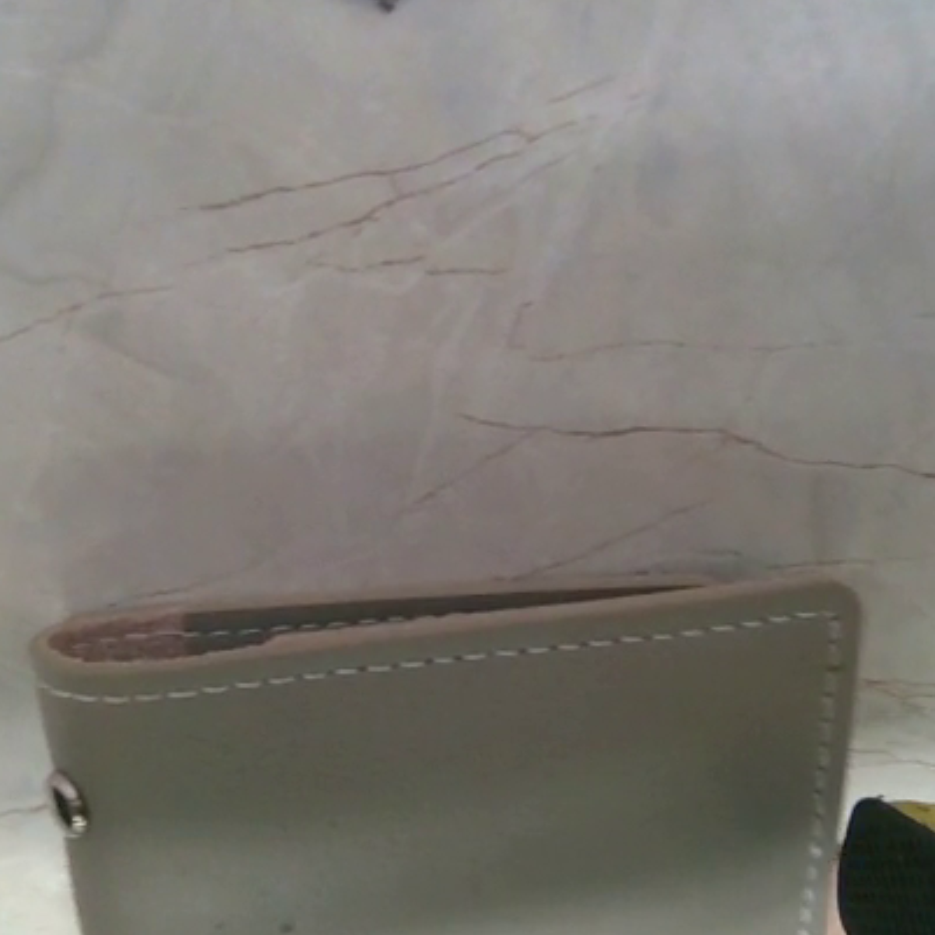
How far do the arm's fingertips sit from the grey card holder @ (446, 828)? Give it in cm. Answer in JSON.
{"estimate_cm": 0.6}
